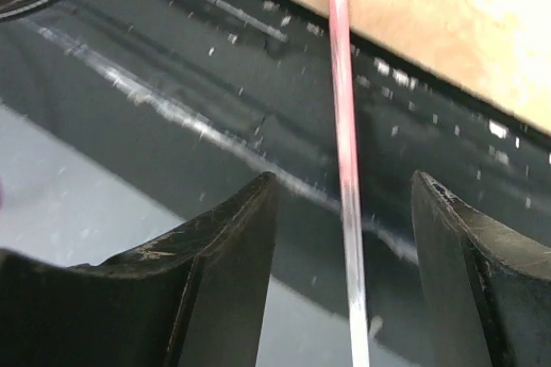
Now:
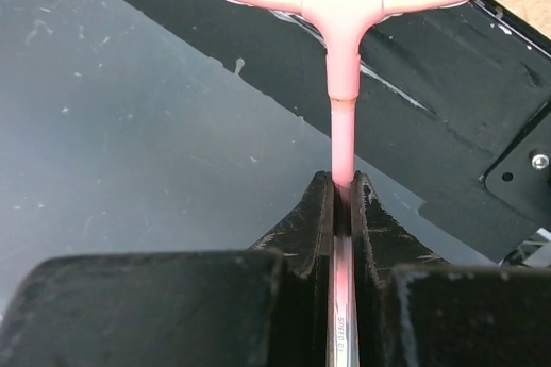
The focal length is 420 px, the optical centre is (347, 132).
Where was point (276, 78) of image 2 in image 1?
[426, 343]
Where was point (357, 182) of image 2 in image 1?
on the gripper
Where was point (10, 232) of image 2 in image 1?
out of view
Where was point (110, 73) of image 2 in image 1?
hidden
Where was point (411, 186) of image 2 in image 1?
out of view
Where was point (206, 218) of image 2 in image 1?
out of view
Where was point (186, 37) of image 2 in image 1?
[302, 291]
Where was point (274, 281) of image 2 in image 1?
on the gripper
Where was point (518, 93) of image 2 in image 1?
out of view
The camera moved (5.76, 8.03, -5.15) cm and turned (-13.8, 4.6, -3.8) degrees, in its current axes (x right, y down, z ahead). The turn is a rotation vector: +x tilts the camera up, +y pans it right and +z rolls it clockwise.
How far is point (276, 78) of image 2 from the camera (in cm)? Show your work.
Same point in image 1: (426, 343)
Lens distortion: small
Corrected for the turn = (426, 343) rotated by (13.8, -4.6, 3.8) degrees = (377, 230)
Disparity in y = 230 - 78 = 152 px
Pixels from centre = 230 - 132 = 98 px
Depth = (focal length * move down - pixels from centre * move ahead) / disparity = (420 * 8.03 - 98 * (-5.15)) / 152 = (3372.6 - (-504.7)) / 152 = 3877.3 / 152 = 25.5 cm
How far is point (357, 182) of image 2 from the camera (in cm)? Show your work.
Same point in image 1: it moves with the camera, so can't triangulate
Estimated depth ~ 12.9 cm
